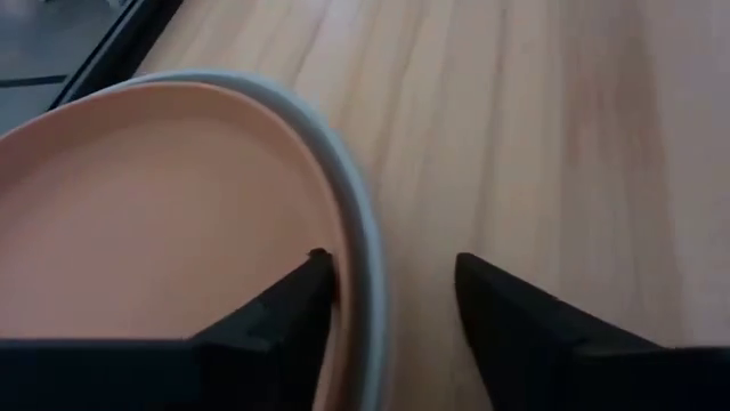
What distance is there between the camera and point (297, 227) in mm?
136

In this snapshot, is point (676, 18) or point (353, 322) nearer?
point (353, 322)

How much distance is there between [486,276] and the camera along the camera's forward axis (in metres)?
0.09

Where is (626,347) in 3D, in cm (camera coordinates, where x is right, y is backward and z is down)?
(4.0, -5.6, 2.1)

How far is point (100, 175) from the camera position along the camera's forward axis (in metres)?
0.17

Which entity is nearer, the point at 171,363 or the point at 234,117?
the point at 171,363

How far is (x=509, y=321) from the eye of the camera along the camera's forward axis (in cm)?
7.5

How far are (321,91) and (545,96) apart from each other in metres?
0.09

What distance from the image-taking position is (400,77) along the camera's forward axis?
160 mm

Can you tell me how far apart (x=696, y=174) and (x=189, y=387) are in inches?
5.20

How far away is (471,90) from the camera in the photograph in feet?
0.48

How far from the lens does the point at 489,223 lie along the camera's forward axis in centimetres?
11.9

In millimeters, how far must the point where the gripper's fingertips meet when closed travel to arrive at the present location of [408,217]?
27

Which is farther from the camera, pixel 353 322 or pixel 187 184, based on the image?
pixel 187 184

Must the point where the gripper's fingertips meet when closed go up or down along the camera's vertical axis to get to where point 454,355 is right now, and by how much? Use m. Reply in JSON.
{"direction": "down", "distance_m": 0.023}

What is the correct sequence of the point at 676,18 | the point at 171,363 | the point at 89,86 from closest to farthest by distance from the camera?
the point at 171,363 → the point at 676,18 → the point at 89,86

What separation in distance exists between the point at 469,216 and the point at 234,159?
0.10m

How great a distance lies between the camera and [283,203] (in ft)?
0.47

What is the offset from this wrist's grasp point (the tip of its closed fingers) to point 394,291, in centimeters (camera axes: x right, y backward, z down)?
(-0.2, -0.6, 0.6)

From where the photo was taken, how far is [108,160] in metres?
0.18

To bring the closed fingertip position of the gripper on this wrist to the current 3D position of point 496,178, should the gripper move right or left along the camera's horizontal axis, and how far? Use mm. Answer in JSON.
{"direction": "right", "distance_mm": 34}

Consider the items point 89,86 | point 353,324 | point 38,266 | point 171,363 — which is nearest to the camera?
point 171,363

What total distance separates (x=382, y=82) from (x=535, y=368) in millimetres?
129

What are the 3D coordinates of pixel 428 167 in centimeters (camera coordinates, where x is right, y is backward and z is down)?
(2.2, -13.7, -1.6)

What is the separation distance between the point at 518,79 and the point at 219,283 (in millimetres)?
137

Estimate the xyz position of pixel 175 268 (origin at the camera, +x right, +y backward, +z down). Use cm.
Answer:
(-7.6, -14.6, 2.3)

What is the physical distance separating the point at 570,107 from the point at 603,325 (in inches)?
3.40
